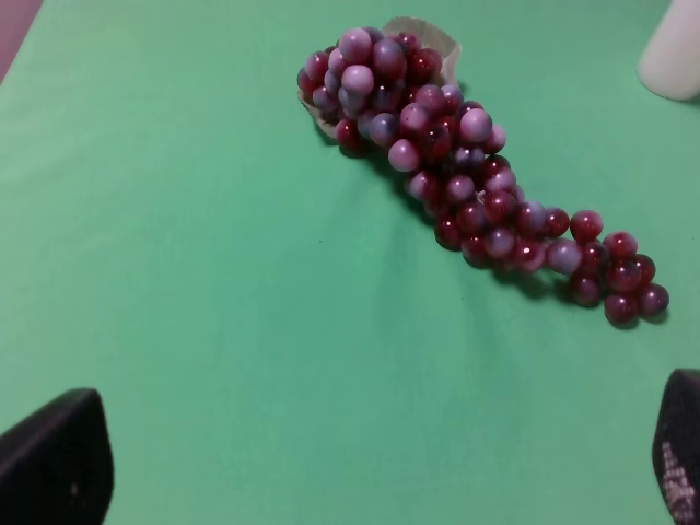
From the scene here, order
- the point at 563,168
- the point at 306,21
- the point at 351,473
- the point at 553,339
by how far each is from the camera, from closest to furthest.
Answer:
the point at 351,473
the point at 553,339
the point at 563,168
the point at 306,21

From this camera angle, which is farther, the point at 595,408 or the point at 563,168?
the point at 563,168

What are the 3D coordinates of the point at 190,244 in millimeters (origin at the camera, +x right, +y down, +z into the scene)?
(-94, -9, 398)

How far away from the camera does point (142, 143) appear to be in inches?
17.08

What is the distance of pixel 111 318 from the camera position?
1.213 feet

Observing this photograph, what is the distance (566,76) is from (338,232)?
0.22 metres

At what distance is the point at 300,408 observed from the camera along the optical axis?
1.153 ft

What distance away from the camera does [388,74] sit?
0.39 m

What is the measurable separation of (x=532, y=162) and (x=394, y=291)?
0.459 feet

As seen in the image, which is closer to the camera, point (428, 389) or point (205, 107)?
point (428, 389)

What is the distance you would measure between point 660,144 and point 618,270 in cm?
13.6

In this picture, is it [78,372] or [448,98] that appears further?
[448,98]

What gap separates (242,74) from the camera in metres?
0.47

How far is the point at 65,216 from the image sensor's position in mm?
402

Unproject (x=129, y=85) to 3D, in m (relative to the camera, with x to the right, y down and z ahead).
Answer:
(-0.150, -0.118, 0.458)

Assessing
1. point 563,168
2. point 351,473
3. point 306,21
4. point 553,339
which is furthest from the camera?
point 306,21

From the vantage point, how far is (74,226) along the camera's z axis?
1.307ft

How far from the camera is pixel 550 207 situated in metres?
0.40

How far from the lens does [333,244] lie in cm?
40.4

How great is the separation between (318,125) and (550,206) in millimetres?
162

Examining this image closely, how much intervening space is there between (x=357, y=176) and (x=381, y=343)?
118mm

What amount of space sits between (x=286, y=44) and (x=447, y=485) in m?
0.33

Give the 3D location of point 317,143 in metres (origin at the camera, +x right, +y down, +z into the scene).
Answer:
(-0.021, -0.077, 0.444)
